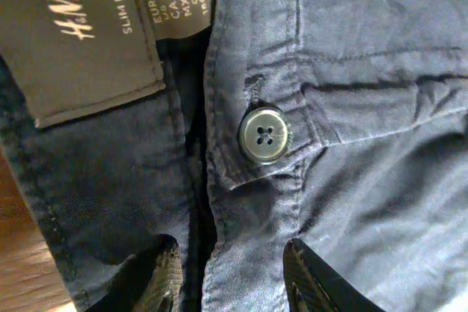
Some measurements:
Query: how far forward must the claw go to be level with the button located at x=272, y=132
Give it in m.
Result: 0.022 meters
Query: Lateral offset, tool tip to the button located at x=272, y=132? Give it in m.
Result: 0.015 meters right
